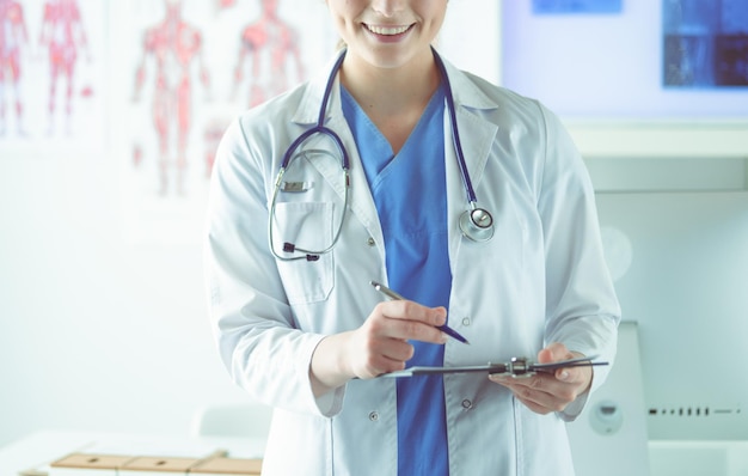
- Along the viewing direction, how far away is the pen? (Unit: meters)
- I'd say 1.69 meters.
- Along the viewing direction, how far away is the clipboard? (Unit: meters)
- I'd say 1.69 meters.
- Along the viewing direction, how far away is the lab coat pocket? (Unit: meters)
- I'd say 1.87 meters.
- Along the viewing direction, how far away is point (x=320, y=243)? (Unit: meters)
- I'd say 1.87 meters.
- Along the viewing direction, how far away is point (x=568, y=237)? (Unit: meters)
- I'd say 1.94 meters.
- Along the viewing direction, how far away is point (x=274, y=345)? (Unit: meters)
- I'd say 1.81 meters.
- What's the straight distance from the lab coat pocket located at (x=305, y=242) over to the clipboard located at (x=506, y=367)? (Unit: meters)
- Roughly 0.33 meters in a straight line.
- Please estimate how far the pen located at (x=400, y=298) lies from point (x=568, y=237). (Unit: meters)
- I get 0.34 meters.
